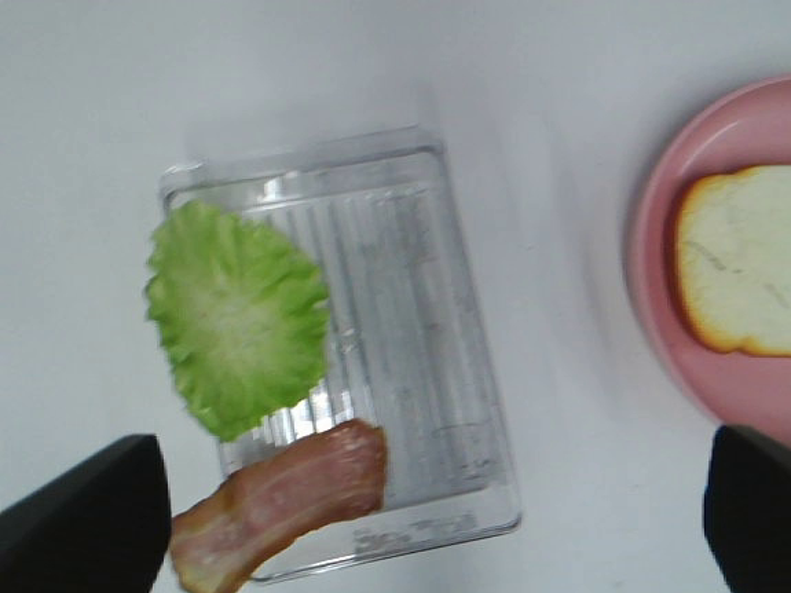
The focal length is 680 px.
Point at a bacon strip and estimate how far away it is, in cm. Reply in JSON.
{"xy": [325, 480], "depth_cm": 35.2}
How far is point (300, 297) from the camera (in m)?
0.35
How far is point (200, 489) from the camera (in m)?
0.35
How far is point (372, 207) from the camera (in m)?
0.36
